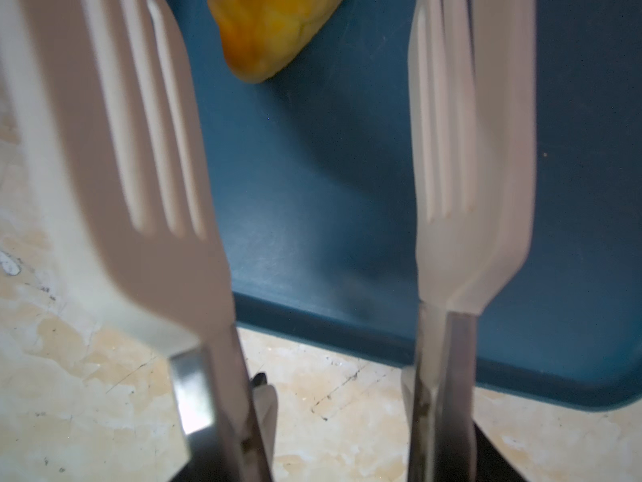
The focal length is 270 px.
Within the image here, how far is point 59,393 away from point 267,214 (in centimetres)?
15.8

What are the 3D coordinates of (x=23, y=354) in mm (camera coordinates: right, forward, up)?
(-162, 162, -58)

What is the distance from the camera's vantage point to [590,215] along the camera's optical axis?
117 mm

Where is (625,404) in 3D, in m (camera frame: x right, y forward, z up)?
(0.159, 0.130, -0.080)

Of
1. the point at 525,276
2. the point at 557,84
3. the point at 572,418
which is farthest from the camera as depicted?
the point at 572,418

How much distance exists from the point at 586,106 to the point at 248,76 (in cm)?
14.0

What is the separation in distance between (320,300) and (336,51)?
10.6 cm

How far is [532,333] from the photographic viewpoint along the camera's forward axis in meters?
0.134

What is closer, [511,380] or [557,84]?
[557,84]

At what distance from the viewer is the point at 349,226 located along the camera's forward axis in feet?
0.419

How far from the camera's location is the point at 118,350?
0.519 ft

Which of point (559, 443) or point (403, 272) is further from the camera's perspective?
point (559, 443)

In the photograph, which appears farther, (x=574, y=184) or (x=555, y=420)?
(x=555, y=420)

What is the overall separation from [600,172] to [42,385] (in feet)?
1.007

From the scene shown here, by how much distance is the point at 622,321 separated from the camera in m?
0.129

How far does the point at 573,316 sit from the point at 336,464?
6.16 inches

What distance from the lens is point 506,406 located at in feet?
0.497

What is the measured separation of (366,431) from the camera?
0.530 feet

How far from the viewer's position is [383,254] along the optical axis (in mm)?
130

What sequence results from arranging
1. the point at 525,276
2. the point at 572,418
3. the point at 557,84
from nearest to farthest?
the point at 557,84
the point at 525,276
the point at 572,418

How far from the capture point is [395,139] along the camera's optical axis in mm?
116

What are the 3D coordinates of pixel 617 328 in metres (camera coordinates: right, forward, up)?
(0.155, 0.130, -0.043)
